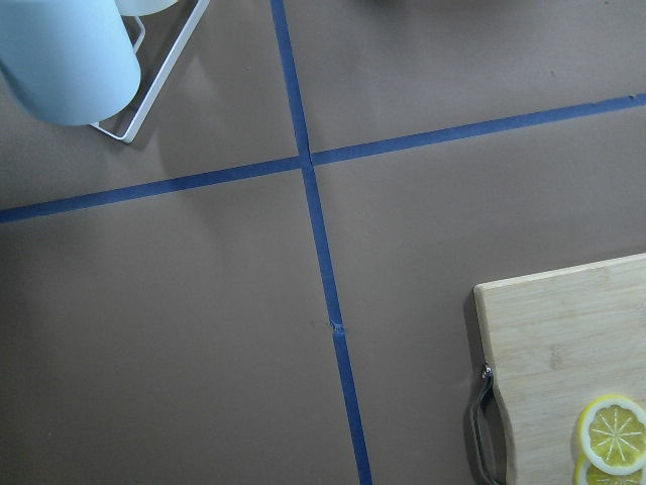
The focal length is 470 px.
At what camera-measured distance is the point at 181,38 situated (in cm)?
36.0

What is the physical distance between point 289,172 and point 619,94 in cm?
27.1

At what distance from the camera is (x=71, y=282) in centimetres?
36.7

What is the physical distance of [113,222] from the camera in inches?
14.45

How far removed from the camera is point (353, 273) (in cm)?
37.2

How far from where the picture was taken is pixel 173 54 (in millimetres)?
360

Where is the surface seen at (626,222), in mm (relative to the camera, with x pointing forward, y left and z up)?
(375, -243, 18)

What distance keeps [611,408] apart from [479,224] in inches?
6.74

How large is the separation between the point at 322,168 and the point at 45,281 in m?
0.234

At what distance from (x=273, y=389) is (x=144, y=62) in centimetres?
27.4

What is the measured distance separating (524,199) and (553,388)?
5.82 inches

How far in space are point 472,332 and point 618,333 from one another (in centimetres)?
10.9

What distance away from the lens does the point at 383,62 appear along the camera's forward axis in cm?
37.0

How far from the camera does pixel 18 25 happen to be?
0.225 metres

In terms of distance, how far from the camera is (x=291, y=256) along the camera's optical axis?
371mm

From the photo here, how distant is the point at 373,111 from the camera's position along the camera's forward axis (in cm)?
37.0

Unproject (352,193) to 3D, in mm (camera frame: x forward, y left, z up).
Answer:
(371, -23, 41)

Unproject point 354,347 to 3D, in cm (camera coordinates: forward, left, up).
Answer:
(37.3, -2.5, -8.1)
